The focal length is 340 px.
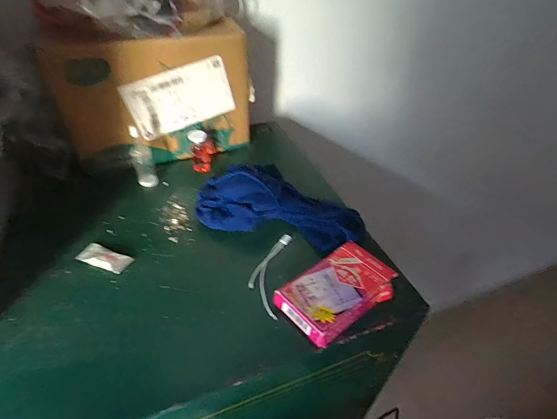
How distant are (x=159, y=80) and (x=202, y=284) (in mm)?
251

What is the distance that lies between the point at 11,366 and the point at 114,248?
0.437 feet

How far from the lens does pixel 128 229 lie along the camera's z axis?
39.0 centimetres

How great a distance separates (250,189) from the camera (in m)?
0.385

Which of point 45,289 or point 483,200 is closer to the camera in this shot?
point 45,289

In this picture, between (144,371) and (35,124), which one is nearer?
(144,371)

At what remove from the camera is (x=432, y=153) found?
66.3 centimetres

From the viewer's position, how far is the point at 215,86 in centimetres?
44.1

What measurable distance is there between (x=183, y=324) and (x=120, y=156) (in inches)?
10.06

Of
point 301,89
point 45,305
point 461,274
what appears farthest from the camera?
point 461,274

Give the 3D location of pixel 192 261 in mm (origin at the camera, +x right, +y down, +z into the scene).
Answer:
(-91, 55, 357)

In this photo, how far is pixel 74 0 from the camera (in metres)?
0.306

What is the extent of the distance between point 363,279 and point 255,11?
44.4 cm

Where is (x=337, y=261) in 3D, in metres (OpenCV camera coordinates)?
(0.059, 0.052, 0.339)

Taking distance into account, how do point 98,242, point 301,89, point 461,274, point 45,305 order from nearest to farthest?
point 45,305
point 98,242
point 301,89
point 461,274

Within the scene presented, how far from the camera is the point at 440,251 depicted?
37.28 inches

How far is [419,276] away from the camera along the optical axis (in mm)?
1039

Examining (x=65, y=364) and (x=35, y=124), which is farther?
(x=35, y=124)

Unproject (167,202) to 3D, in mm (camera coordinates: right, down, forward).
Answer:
(-140, -9, 428)

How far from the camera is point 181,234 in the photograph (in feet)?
1.265

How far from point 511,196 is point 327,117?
0.393 metres

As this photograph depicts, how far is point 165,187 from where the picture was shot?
1.475ft

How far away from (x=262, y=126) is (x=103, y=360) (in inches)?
16.24
